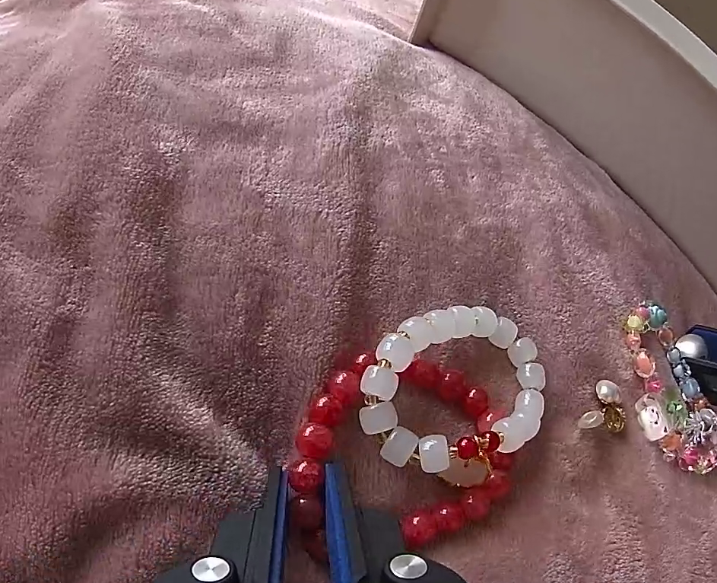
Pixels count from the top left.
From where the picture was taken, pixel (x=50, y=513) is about 8.3 cm away.
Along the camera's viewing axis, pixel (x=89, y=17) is 18.8 cm out.
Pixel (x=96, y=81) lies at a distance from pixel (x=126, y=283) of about 10.3 cm.
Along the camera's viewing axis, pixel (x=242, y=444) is 11.2 cm out.
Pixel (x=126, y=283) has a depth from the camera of 12.2 cm.
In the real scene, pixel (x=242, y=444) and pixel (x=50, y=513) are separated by 5.3 cm, point to point.
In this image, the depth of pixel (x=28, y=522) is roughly 8.0 cm.
